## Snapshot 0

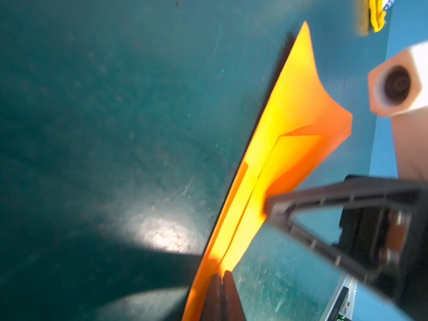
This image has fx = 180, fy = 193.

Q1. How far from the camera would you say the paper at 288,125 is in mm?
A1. 127

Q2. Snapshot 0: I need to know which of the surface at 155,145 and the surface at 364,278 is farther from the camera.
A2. surface at 364,278

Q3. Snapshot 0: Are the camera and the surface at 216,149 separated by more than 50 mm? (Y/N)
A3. Y.

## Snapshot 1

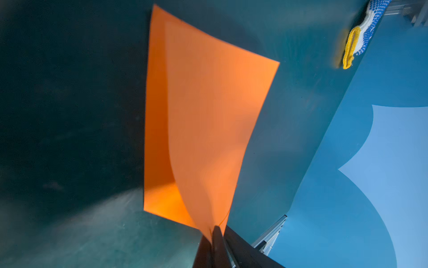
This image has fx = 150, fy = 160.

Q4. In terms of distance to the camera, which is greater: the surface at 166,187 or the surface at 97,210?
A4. surface at 166,187

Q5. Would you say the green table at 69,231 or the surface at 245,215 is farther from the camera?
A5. surface at 245,215

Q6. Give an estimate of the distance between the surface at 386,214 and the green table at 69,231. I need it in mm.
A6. 700

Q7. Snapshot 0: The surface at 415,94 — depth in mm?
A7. 98

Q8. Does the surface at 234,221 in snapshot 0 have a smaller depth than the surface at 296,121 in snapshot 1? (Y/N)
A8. Y.

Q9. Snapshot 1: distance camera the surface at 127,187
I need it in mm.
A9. 89

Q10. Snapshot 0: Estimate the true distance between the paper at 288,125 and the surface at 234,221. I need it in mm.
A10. 75

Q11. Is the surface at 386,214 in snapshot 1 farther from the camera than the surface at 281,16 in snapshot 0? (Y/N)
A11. Y.

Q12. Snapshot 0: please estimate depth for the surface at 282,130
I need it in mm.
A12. 123

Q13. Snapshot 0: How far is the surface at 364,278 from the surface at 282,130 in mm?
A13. 97

